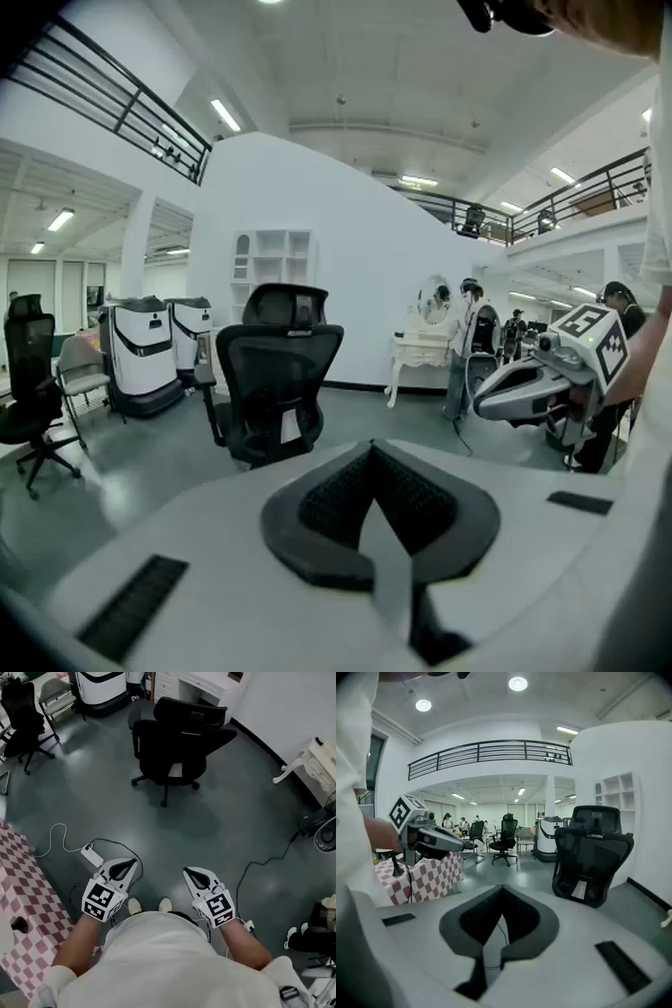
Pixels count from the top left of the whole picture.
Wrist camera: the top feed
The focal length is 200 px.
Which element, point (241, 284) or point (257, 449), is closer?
point (257, 449)

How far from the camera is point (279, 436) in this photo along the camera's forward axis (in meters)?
0.78

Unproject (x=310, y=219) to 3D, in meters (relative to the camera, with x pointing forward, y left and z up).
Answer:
(2.092, 0.323, 1.327)

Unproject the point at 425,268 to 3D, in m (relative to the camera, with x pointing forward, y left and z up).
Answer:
(2.035, -1.011, 0.784)

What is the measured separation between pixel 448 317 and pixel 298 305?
2.04 m

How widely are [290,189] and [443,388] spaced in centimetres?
311.1

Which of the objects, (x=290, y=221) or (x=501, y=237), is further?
(x=501, y=237)

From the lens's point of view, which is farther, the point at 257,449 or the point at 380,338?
the point at 380,338

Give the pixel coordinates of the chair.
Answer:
[276,382]

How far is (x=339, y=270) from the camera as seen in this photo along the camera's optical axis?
2.15 meters

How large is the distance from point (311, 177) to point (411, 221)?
1.31 m

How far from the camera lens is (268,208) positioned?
212.0cm

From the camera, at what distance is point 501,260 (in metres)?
3.14

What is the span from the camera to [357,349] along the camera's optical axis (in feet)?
7.47

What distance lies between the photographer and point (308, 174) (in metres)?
2.01

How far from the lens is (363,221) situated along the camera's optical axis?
2.03 meters

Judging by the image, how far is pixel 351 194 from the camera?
6.566 ft

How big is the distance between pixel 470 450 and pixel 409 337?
51.72 inches
